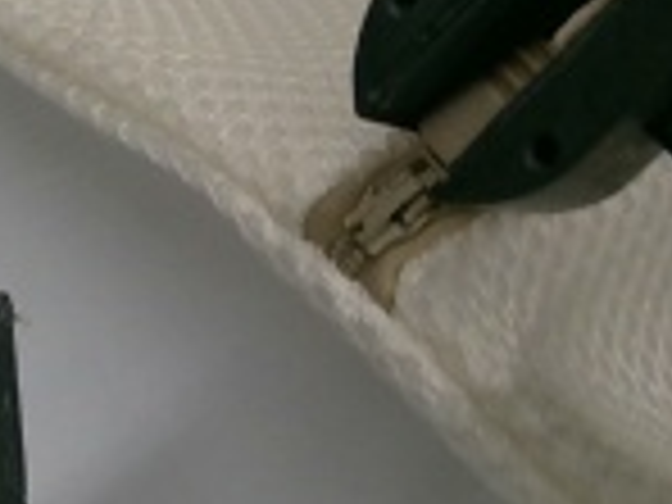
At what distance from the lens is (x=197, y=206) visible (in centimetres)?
18.5

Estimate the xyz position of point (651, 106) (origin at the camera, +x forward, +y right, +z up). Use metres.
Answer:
(0.097, 0.030, 0.014)

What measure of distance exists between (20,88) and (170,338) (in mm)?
61

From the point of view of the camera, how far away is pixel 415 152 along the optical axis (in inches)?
4.76

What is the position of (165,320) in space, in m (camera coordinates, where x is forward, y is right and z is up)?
(0.168, -0.030, -0.012)

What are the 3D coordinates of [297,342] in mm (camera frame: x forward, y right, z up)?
(173, -7, -16)

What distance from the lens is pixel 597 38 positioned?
95mm

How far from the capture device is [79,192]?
17.8cm

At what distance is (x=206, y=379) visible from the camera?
164 millimetres

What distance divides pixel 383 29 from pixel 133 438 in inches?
3.12

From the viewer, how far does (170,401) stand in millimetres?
159

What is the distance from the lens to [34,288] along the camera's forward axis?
16.4 cm

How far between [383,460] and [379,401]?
1.1 cm

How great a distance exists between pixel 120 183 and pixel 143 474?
0.190 ft

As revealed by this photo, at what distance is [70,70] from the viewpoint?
16.3 centimetres

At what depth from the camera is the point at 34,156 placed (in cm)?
18.0
